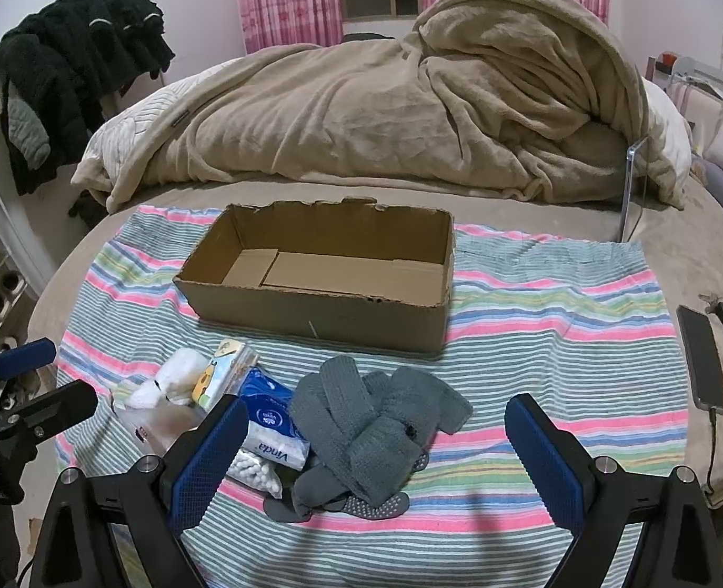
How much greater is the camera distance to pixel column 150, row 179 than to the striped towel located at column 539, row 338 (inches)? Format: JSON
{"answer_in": 14.2}

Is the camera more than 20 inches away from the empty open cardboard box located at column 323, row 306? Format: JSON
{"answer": false}

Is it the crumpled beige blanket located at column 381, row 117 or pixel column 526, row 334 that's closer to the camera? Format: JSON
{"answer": "pixel column 526, row 334"}

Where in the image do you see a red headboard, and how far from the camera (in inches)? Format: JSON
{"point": null, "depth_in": null}

